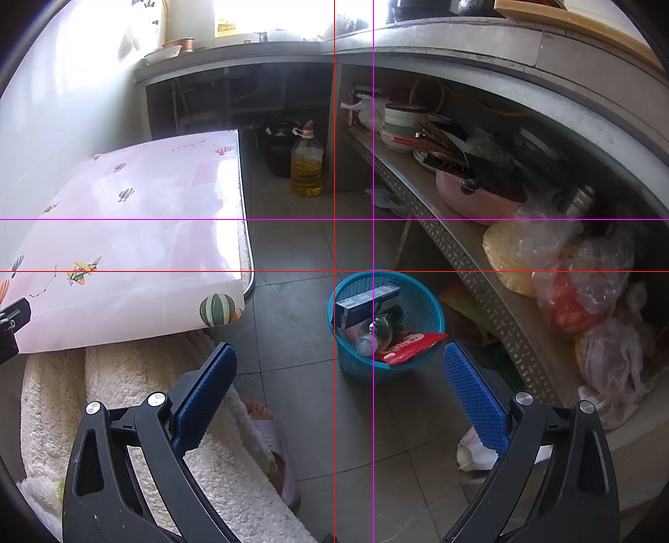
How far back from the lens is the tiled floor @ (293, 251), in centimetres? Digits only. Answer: 93.5
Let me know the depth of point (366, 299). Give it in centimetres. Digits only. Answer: 52.1
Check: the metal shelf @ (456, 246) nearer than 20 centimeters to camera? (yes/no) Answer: No.
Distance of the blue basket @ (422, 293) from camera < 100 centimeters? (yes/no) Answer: Yes.
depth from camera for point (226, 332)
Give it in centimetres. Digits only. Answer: 67.5
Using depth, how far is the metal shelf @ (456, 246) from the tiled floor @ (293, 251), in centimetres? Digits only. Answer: 61.0
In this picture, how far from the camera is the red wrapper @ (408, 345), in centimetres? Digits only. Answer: 51.0
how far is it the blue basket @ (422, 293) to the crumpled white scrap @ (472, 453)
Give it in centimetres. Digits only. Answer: 42.2
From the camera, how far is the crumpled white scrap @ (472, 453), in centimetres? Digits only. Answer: 43.8
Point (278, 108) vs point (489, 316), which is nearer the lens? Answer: point (489, 316)
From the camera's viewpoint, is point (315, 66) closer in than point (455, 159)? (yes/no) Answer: No.
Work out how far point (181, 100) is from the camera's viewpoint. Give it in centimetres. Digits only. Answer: 113.4
